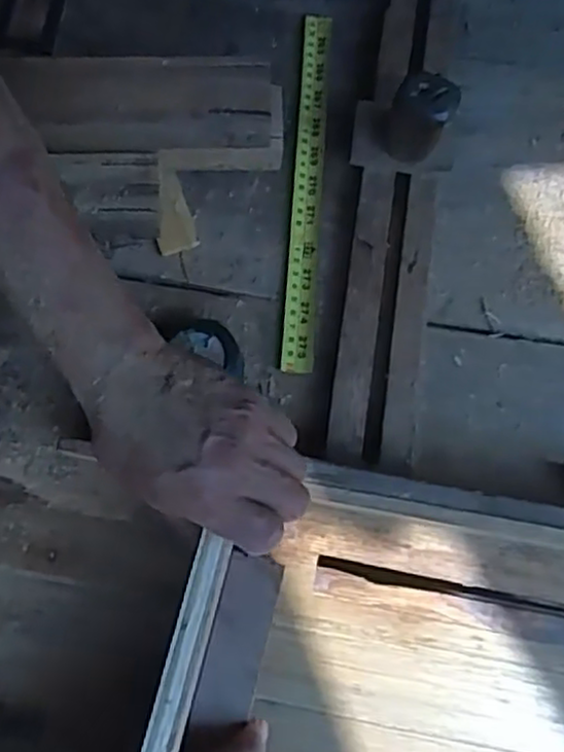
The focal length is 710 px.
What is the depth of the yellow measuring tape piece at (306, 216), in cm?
54.9
